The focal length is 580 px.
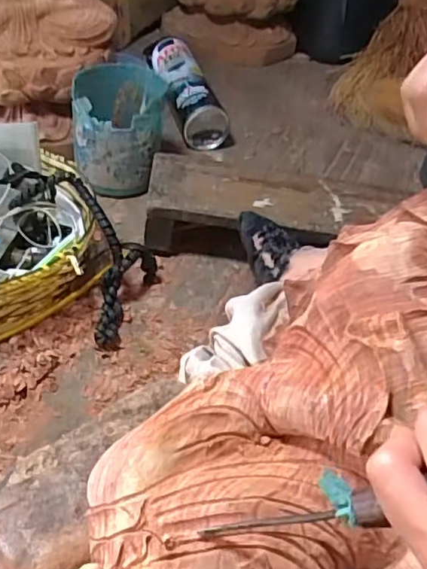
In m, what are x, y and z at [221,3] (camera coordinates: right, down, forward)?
(0.007, -0.464, 0.980)

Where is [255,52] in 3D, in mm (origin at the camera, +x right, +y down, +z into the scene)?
(68, -407, 1051)

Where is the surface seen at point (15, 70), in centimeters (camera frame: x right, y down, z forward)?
(-22.4, -24.2, 62.9)

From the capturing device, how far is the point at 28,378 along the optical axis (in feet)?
1.492

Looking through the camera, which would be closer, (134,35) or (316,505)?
(316,505)

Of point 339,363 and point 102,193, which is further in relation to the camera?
point 102,193

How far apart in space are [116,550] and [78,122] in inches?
19.66

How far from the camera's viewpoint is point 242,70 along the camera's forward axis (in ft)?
3.423

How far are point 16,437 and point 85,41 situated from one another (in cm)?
47.4

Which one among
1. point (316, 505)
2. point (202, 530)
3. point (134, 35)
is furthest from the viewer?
point (134, 35)

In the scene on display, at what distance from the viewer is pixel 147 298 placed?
57.4 centimetres

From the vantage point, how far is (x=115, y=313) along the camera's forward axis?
0.530 metres

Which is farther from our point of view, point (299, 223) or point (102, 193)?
point (102, 193)

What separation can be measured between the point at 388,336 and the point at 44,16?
57.8 centimetres

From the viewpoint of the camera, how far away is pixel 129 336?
20.93 inches

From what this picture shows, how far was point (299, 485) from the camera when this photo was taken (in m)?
0.283

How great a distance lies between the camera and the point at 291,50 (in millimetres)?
1097

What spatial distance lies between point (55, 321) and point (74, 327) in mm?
19

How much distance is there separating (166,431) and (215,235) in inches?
15.58

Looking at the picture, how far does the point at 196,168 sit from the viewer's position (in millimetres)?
647

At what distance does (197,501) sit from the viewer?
0.834 ft

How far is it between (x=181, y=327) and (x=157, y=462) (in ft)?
0.955

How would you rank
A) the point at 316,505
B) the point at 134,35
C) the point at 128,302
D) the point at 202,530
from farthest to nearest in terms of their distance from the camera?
the point at 134,35 > the point at 128,302 > the point at 316,505 > the point at 202,530
